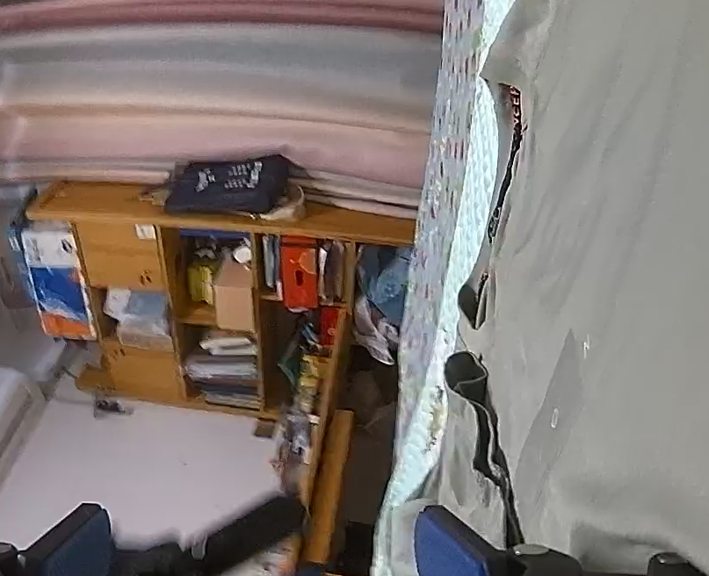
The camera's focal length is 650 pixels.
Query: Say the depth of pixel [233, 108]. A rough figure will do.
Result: ~2.23 meters.
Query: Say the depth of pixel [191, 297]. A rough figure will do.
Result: ~2.55 meters.
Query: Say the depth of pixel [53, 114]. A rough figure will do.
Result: ~2.34 meters.
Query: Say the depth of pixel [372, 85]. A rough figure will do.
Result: ~2.11 meters.
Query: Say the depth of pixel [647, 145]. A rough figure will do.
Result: ~0.13 meters.
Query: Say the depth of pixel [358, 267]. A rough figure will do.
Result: ~2.31 meters.
